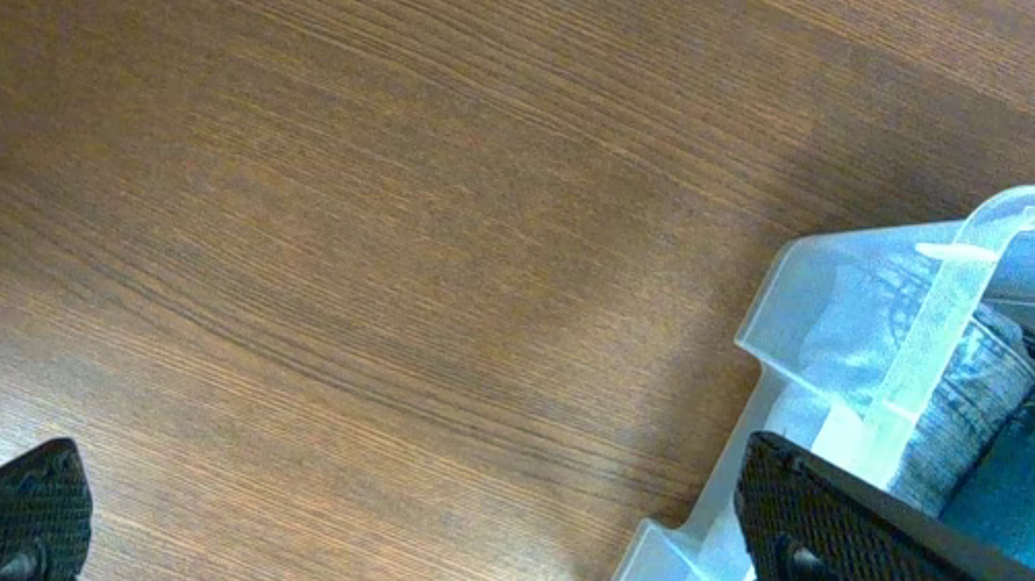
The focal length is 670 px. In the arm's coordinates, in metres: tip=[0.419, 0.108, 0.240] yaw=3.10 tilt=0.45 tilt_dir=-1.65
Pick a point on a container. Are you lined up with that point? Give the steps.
Container: at (996, 256)
Going straight down, the gripper lands at: (407, 297)
Offset right in the image ≈ 0.188 m
Offset up in the image ≈ 0.028 m
Image right, in the arm's axes = (cos(yaw), sin(yaw)) = (cos(3.10), sin(3.10)) = (-0.999, 0.042)
Image up, in the arm's axes = (-sin(yaw), cos(yaw)) = (-0.042, -0.999)
Move = offset right × image right + offset up × image up = 0.188 × (-0.999, 0.042) + 0.028 × (-0.042, -0.999) = (-0.189, -0.020) m
Goal = tip + move = (0.419, 0.108) + (-0.189, -0.020) = (0.230, 0.088) m
Distance to move = √((-0.189)² + (-0.020)²) = 0.190 m
Lined up (within 0.02 m)? 0.190 ≥ 0.02, so no
